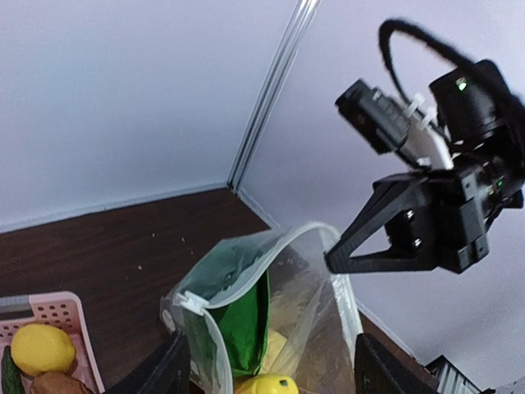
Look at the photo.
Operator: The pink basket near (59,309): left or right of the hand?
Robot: Left!
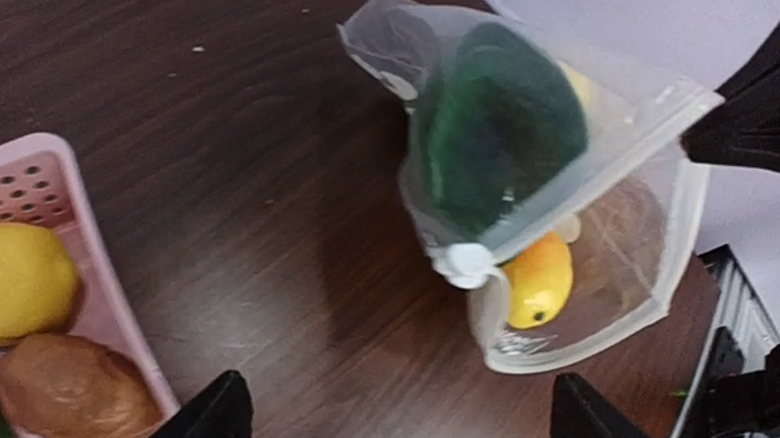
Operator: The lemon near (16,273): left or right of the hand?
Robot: Left!
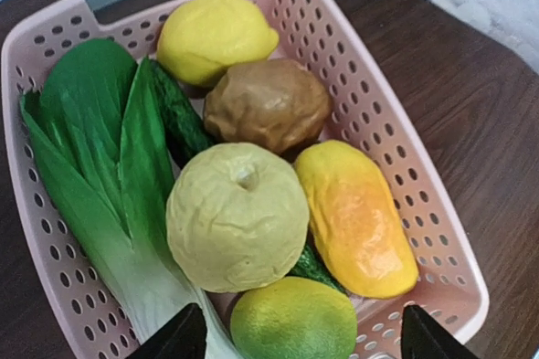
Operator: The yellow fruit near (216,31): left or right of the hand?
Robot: Left!
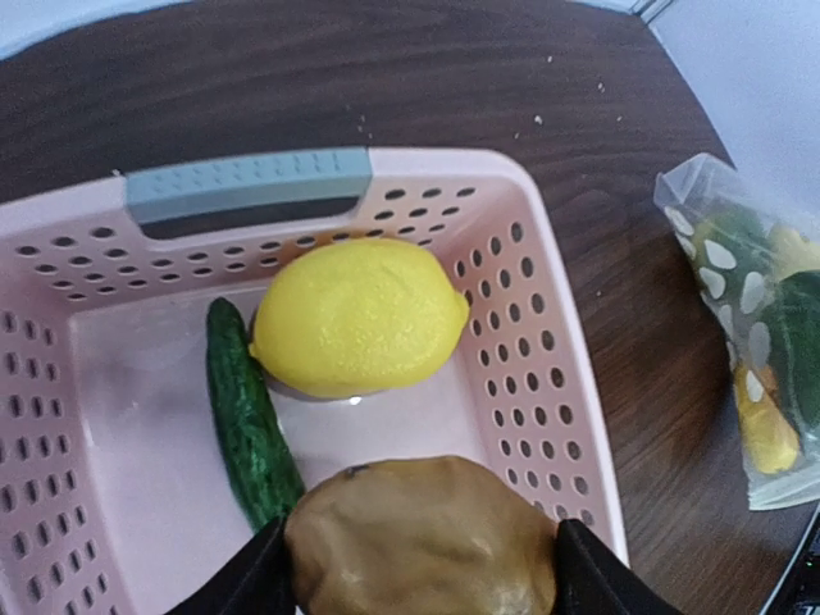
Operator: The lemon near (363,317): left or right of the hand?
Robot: Left!
